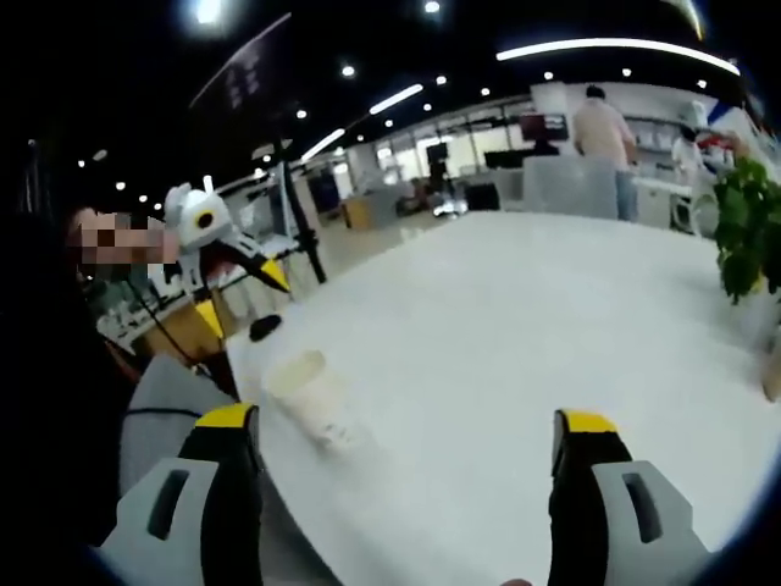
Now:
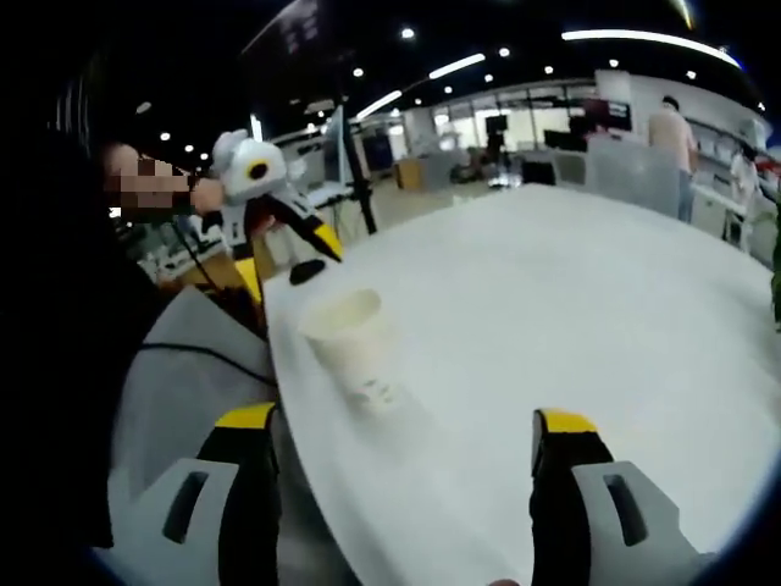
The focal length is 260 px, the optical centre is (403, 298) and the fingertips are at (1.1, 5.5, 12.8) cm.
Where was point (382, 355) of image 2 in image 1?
[338, 402]
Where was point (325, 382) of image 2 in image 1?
[293, 429]
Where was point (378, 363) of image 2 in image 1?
[335, 409]
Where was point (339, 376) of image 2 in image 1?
[304, 424]
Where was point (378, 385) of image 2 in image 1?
[336, 429]
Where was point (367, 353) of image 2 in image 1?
[324, 402]
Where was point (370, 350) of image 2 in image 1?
[326, 400]
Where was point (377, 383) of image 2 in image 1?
[335, 428]
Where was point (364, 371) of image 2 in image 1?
[323, 418]
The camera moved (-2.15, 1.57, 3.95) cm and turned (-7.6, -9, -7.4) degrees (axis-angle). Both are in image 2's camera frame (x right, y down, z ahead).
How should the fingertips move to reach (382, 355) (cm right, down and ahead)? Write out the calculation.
Same point in image 1: (338, 402)
Lens distortion: too large to triangulate
Estimated depth ≈ 20.4 cm
Right of the camera = (x - centre x) · depth / focal length = (382 - 403) · 20.4 / 260 = -1.6 cm
Down from the camera = (y - centre y) · depth / focal length = (355 - 298) · 20.4 / 260 = 4.5 cm
Offset = (right, down, depth) - fingertips = (-1.6, 4.5, 20.4) - (1.1, 5.5, 12.8) = (-2.7, -1.0, 7.6) cm
Between the fingers? no
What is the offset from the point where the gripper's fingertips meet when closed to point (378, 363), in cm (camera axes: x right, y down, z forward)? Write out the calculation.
Same point in image 1: (335, 409)
Lens distortion: too large to triangulate
Estimated depth ≈ 20.4 cm
Right of the camera = (x - centre x) · depth / focal length = (378 - 403) · 20.4 / 260 = -2.0 cm
Down from the camera = (y - centre y) · depth / focal length = (363 - 298) · 20.4 / 260 = 5.1 cm
Offset = (right, down, depth) - fingertips = (-2.0, 5.1, 20.4) - (1.1, 5.5, 12.8) = (-3.1, -0.4, 7.6) cm
Between the fingers? no
